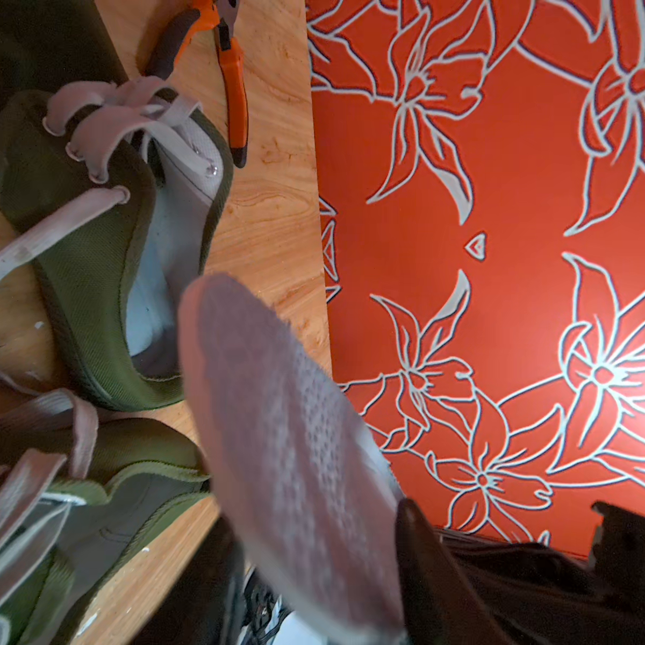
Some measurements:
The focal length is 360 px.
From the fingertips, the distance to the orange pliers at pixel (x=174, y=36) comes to 326 millimetres.
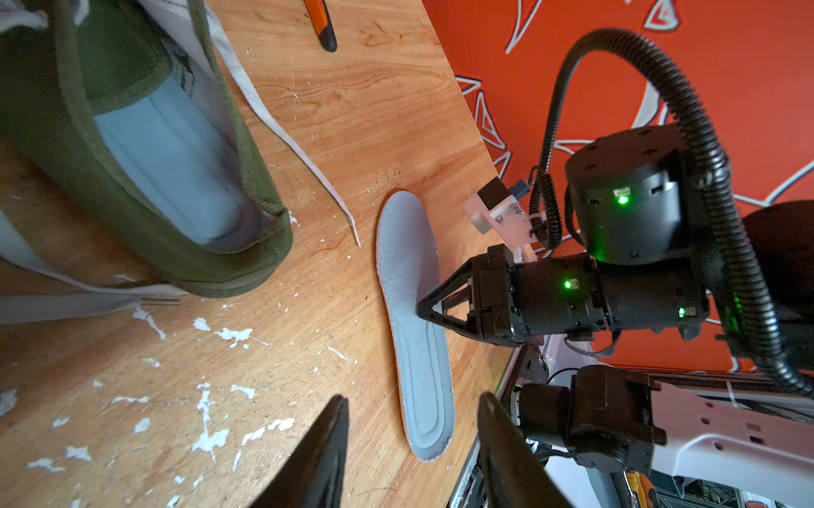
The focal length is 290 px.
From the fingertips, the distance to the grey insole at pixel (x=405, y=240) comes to 217 millimetres.
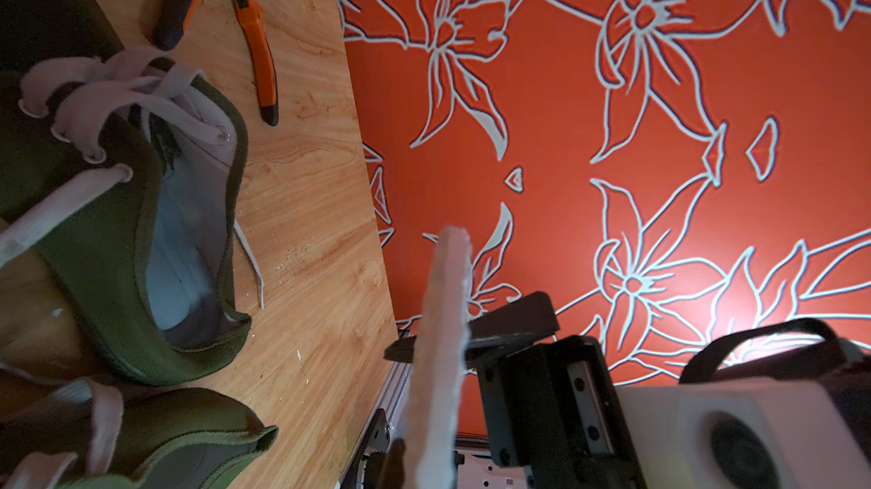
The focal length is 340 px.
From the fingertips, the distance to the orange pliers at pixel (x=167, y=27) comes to 310 millimetres.
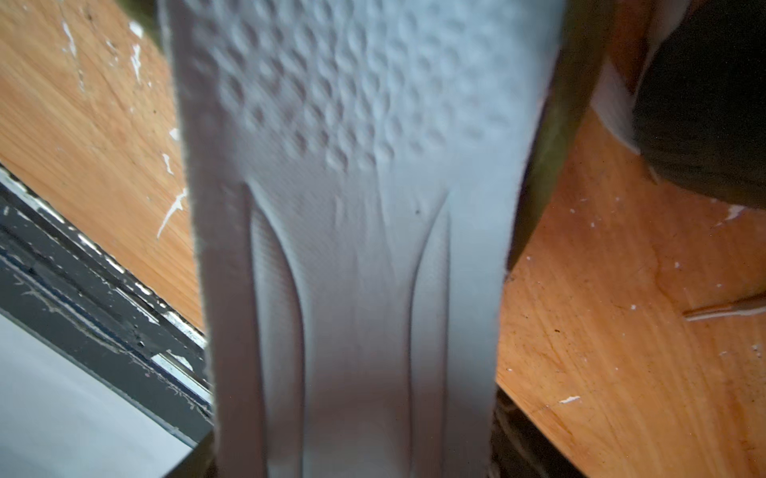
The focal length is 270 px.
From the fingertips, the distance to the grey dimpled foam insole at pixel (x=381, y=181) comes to 74 millimetres.
